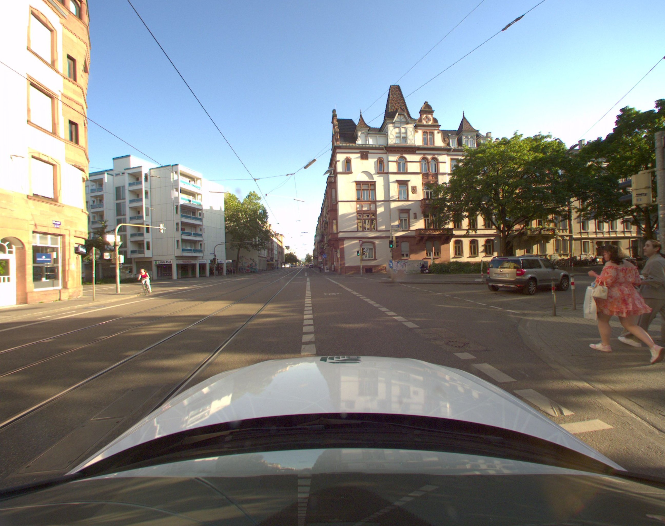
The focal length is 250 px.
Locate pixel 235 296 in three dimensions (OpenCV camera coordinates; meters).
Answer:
(-5.35, 1.80, 13.09)

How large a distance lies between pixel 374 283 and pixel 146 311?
490 inches

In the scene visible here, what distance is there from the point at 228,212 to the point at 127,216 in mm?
19977

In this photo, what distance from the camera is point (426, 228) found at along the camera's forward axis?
109ft

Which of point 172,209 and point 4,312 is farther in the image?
point 172,209

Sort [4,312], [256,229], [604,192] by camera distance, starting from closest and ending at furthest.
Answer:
[4,312] < [604,192] < [256,229]

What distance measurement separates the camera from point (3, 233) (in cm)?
1071

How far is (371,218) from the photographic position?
33.7 metres

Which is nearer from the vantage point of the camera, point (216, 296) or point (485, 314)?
point (485, 314)

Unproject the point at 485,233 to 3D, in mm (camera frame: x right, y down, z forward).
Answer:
(21208, -4010, 35608)

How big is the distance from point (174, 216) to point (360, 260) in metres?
30.7

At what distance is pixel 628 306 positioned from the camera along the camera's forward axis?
144 inches

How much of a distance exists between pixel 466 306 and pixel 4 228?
19.1 meters

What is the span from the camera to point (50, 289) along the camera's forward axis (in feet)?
42.3

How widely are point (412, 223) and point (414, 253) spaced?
4033 millimetres

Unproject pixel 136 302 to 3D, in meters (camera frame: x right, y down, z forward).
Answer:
(-9.81, 1.98, 12.16)

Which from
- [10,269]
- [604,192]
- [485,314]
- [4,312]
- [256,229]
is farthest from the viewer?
[256,229]

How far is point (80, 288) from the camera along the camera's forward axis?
1560 centimetres

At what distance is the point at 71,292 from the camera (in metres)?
13.7

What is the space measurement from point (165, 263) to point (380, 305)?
43.2 metres

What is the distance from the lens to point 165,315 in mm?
8388

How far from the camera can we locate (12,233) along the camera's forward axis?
1107cm

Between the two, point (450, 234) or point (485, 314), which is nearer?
point (485, 314)
